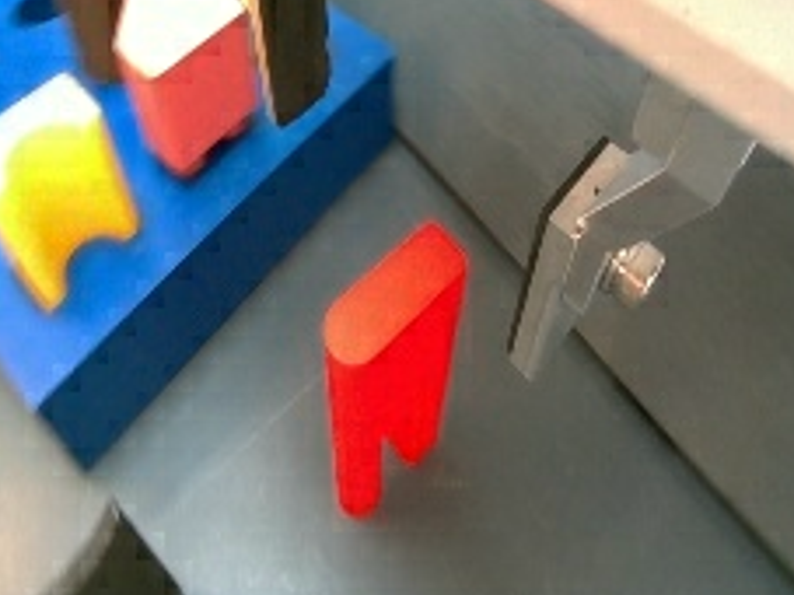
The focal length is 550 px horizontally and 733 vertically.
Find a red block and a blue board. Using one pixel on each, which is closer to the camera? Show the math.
Red block: at (390, 337), depth ≈ 16.9 cm
Blue board: at (131, 316), depth ≈ 23.4 cm
Depths: 16.9 < 23.4
Answer: red block
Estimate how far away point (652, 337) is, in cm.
26.2
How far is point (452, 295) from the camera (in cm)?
18.5
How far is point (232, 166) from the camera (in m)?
0.271
